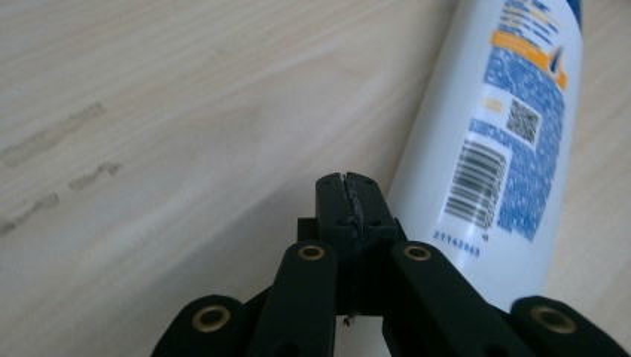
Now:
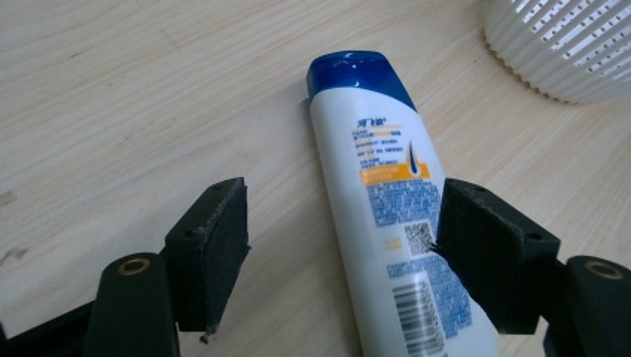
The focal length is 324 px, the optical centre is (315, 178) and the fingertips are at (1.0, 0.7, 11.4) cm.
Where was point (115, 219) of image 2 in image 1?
[214, 135]
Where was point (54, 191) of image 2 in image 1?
[145, 103]
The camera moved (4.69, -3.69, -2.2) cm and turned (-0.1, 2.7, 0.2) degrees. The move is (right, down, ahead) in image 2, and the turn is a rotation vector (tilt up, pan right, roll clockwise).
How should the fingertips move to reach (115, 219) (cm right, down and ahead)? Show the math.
Match in image 1: (214, 135)
Lens distortion: small
Without the rotation = (214, 135) rotated by (0.1, -2.7, -0.2) degrees = (197, 134)
Disparity in y = 134 − 219 = -85 px
Pixels from centre = 134 − 178 = -44 px
Depth = (focal length × move down − pixels from centre × move ahead) / disparity = (324 × (-3.69) − (-44) × (-2.2)) / (-85) = (-1195.56 − 96.8) / (-85) = -1292.36 / (-85) = 15.2 cm
Right of the camera = (x − centre x) × depth / focal length = (115 − 315) × 15.2 / 324 = -9.4 cm
Down from the camera = (y − centre y) × depth / focal length = (219 − 178) × 15.2 / 324 = 1.9 cm
Offset = (right, down, depth) − fingertips = (-9.4, 1.9, 15.2) − (1.0, 0.7, 11.4) = (-10.4, 1.2, 3.8) cm
Would the fingertips close on that exact spot? no
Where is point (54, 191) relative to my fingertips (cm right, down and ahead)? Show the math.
Match in image 1: (145, 103)
Lens distortion: small
Without the rotation = (145, 103) rotated by (0.1, -2.7, -0.2) degrees = (125, 101)
Disparity in y = 101 − 191 = -90 px
Pixels from centre = 101 − 178 = -77 px
Depth = (focal length × move down − pixels from centre × move ahead) / disparity = (324 × (-3.69) − (-77) × (-2.2)) / (-90) = (-1195.56 − 169.4) / (-90) = -1364.96 / (-90) = 15.2 cm
Right of the camera ≈ -12.4 cm
Down from the camera ≈ 0.6 cm
Offset = (right, down, depth) − fingertips = (-12.4, 0.6, 15.2) − (1.0, 0.7, 11.4) = (-13.4, -0.1, 3.8) cm
Would the fingertips close on that exact spot? no
